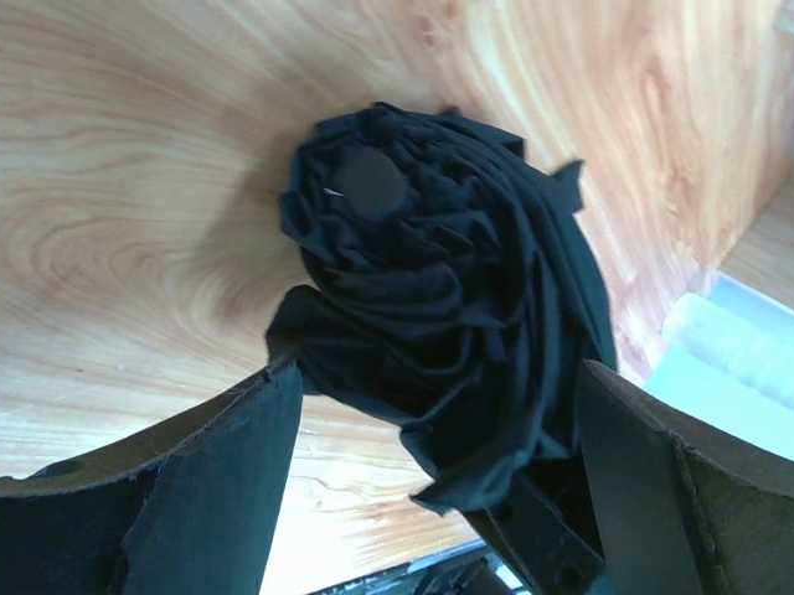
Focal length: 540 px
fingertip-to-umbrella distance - 1.4 centimeters.
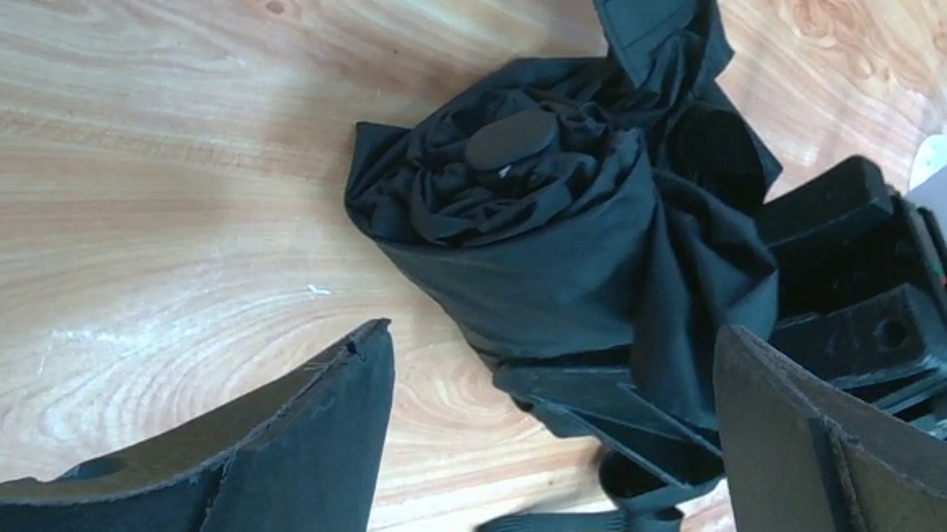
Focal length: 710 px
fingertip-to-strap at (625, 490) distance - 15.8 centimeters.
